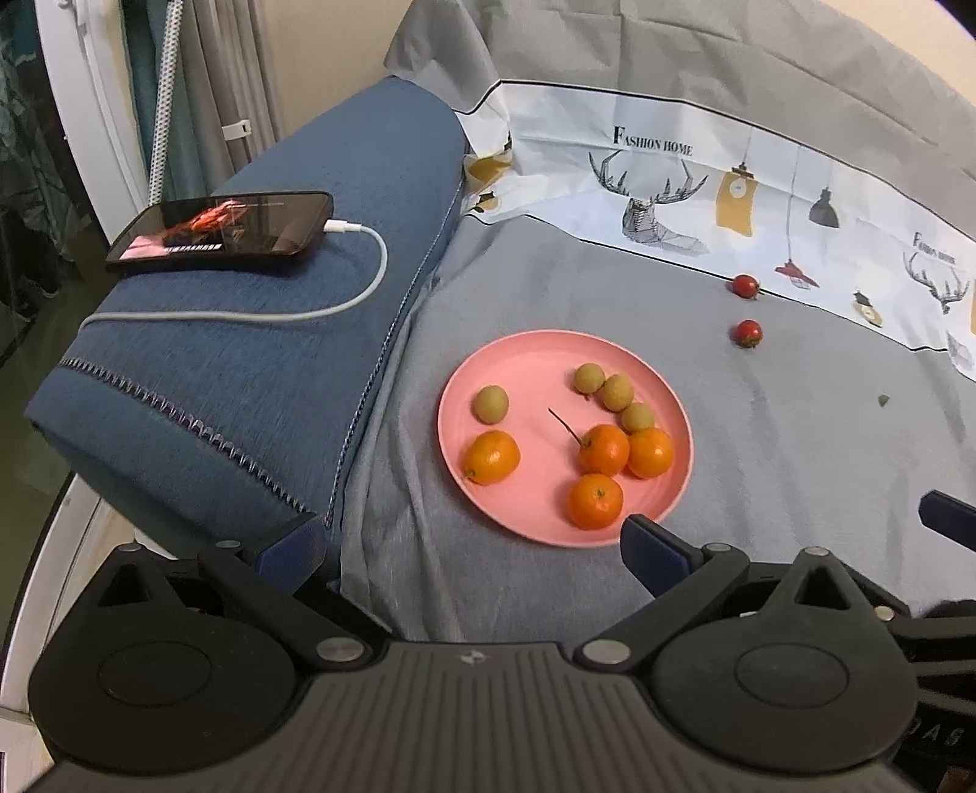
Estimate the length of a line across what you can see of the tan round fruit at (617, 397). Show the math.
True size ≈ 3.1 cm
Endpoints: (617, 374), (617, 412)
Size in pixels = 412 - 374 = 38 px
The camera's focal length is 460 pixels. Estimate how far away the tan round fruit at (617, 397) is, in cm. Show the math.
Depth = focal length · true size / size in pixels = 460 · 3.1 / 38 = 37.5 cm
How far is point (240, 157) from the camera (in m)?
0.635
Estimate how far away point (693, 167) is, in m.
0.549
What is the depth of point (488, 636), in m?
0.265
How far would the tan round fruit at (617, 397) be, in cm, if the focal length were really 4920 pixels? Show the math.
Depth = focal length · true size / size in pixels = 4920 · 3.1 / 38 = 401.4 cm
